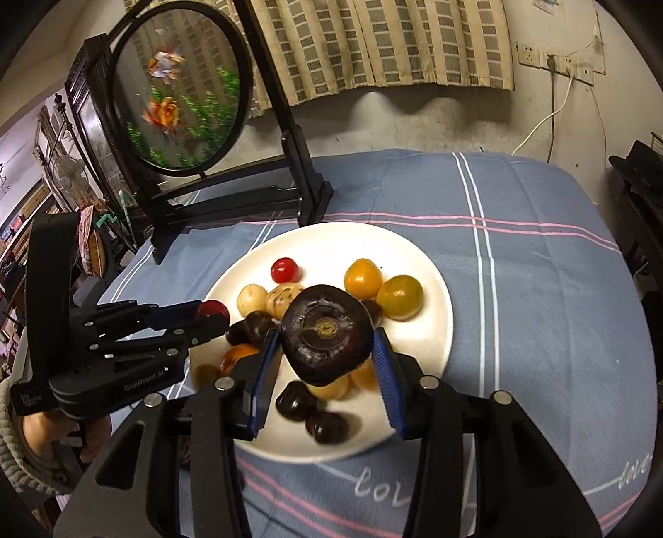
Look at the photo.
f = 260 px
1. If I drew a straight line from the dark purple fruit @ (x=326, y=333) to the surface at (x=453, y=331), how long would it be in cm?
About 13.9 centimetres apart.
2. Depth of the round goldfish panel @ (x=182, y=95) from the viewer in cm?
Roughly 25.1 centimetres.
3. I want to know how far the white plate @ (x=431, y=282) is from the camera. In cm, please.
Estimated at 21.5 centimetres.
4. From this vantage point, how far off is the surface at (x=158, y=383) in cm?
Roughly 10.3 centimetres from the viewpoint.
